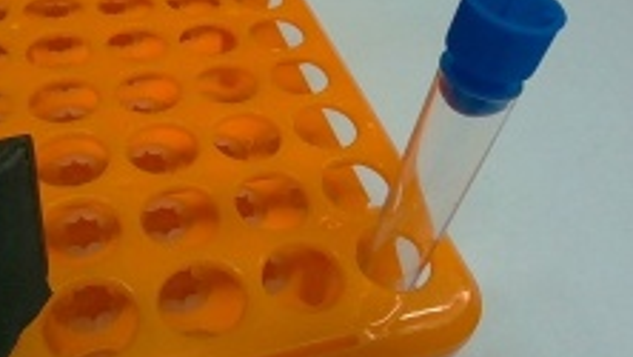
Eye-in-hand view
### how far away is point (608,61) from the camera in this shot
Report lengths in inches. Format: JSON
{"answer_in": 12.4}

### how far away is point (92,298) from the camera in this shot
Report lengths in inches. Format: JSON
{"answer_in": 5.1}

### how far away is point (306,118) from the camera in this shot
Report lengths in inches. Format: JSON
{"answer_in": 7.0}

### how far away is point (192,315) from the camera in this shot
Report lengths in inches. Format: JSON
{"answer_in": 5.2}

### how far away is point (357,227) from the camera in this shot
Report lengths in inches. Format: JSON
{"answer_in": 6.0}

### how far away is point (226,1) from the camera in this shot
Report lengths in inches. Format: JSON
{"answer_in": 8.2}

